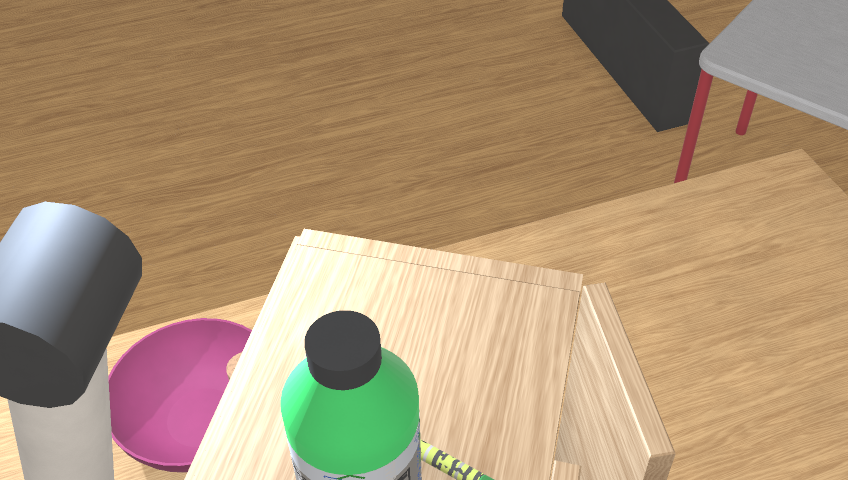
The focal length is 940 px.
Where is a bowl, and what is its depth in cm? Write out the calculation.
Pixel: (172, 390)
Edges: (132, 457), (195, 319)
Size in pixels = √((195 - 132)² + (457 - 319)²) = 152 px
Physical size ≈ 17.1 cm
Distance = focal length · physical size / size in pixels = 940 · 17.1 / 152 = 105.8 cm
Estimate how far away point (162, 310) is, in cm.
215.2
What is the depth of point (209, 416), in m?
1.059
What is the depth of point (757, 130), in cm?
255.3
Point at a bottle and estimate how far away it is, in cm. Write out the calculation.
Pixel: (351, 405)
Edges: (282, 395), (418, 395)
Size in pixels = 418 - 282 = 136 px
Physical size ≈ 5.7 cm
Distance = focal length · physical size / size in pixels = 940 · 5.7 / 136 = 39.4 cm
